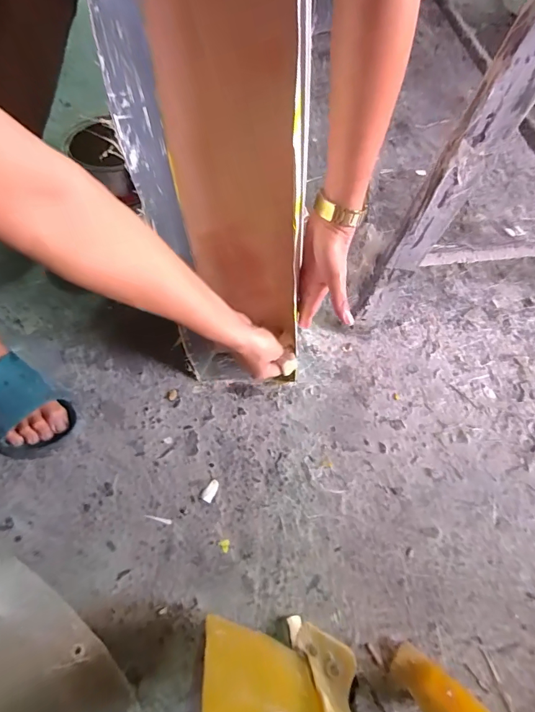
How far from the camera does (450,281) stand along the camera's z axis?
31.85 inches

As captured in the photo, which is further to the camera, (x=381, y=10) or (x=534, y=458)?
(x=534, y=458)

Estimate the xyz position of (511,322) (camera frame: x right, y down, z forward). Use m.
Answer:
(0.478, -0.066, 0.763)

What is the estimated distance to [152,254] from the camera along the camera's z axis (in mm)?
343

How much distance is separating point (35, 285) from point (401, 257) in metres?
0.657

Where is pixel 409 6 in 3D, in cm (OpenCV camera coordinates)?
(9.9, -24.5, 26.6)

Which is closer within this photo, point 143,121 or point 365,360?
point 143,121

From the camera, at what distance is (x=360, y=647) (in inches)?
18.66

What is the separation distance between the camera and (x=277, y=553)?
52.5 cm

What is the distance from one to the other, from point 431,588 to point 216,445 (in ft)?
1.127

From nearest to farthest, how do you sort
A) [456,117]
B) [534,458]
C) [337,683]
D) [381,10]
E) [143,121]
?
[381,10], [143,121], [337,683], [534,458], [456,117]

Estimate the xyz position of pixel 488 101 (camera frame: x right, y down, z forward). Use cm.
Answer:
(21.8, -25.1, 37.8)

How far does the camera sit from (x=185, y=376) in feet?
2.144

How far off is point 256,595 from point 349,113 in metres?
0.543

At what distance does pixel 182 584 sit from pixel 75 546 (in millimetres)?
146

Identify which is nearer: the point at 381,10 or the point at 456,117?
the point at 381,10

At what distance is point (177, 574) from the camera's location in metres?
0.504

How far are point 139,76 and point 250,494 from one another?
50.5 cm

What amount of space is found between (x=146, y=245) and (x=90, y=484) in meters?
0.378

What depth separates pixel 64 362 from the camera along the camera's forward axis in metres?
0.651

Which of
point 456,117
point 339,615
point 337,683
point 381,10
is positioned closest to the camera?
point 381,10

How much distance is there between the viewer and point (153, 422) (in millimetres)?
608

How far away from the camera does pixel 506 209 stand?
0.947 meters
